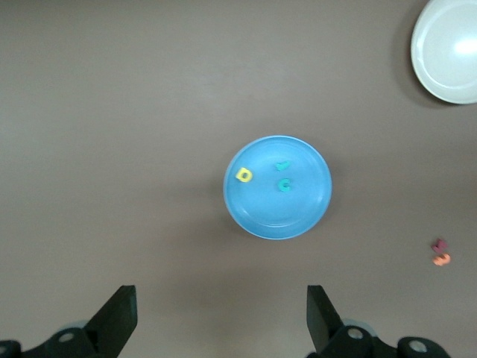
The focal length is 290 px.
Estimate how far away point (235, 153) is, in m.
0.544
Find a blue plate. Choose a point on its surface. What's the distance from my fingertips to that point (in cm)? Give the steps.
Where the fingertips would meet: at (222, 291), depth ≈ 16.4 cm
Blue plate: at (277, 180), depth ≈ 54.8 cm
Forward = object depth − fingertip depth = 54.8 − 16.4 = 38.4 cm
Right of the fingertips ≈ 8.0 cm
Down from the fingertips ≈ -6.5 cm
Straight-line distance = √(forward² + right² + down²) = √(38.4² + 8.0² + (-6.5)²) = 39.8 cm
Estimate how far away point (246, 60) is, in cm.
51.1
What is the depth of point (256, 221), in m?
0.558
